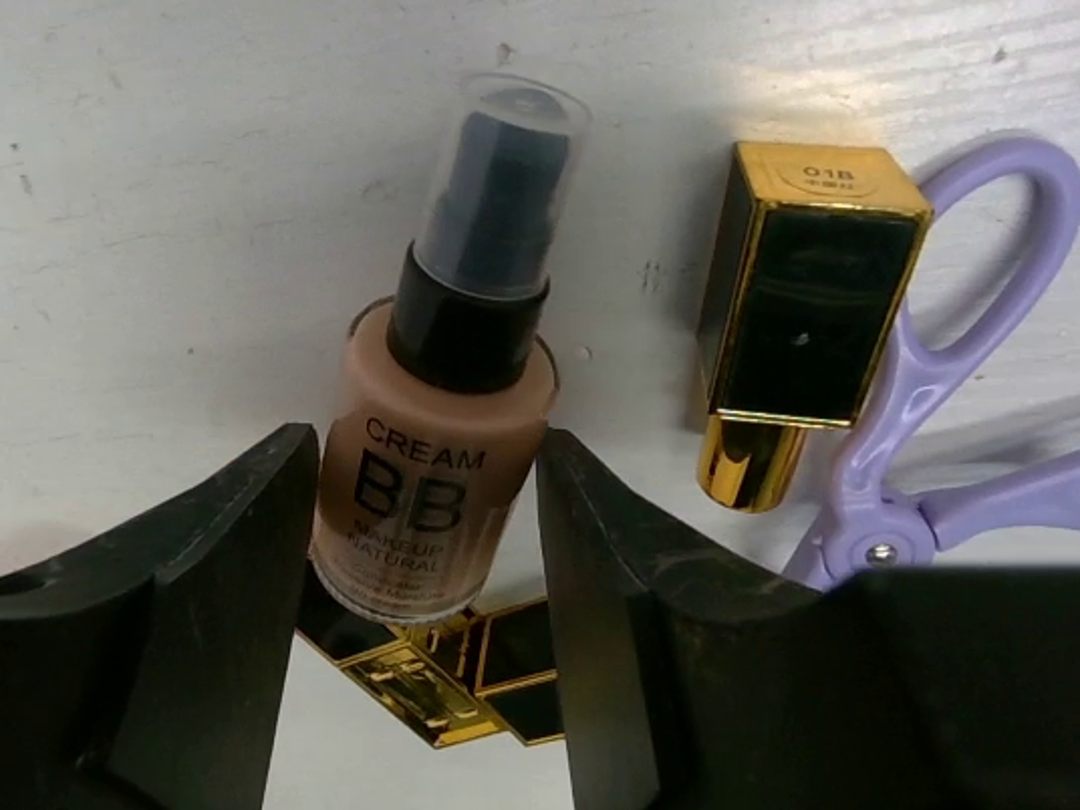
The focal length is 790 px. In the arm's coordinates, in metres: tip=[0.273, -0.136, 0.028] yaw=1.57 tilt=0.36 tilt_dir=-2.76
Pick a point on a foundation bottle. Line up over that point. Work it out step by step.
Foundation bottle: pixel (448, 367)
Going straight down, the gripper lands at: (423, 443)
Offset right in the picture ≈ 0.008 m
Offset up in the picture ≈ 0.029 m
Picture right, in the arm's axes = (cos(yaw), sin(yaw)) = (cos(1.57), sin(1.57)) = (0.001, 1.000)
Picture up, in the arm's axes = (-sin(yaw), cos(yaw)) = (-1.000, 0.001)
Move = offset right · picture right + offset up · picture up = 0.008 · (0.001, 1.000) + 0.029 · (-1.000, 0.001) = (-0.029, 0.008) m
New position = tip + move = (0.273, -0.136) + (-0.029, 0.008) = (0.244, -0.128) m
Distance to move = √((-0.029)² + 0.008²) = 0.030 m
Lined up to begin with (within 0.02 m)? 0.030 ≥ 0.02, so no
